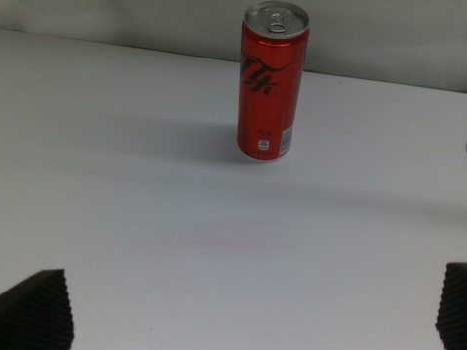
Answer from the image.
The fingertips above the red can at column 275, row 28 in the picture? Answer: No.
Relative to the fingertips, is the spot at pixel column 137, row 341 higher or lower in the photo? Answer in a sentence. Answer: In the photo, the spot at pixel column 137, row 341 appears lower than the fingertips.
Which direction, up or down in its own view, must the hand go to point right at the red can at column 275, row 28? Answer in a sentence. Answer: Per the wrist feed, pointing the jaws at the red can needs a move up.
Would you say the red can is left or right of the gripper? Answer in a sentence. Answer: Relative to my fingers, the red can is on my right.
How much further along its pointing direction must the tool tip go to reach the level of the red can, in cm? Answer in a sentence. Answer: Counting only the direction the gripper points, the red can is ahead of the jaw tips by 27.8 centimeters.
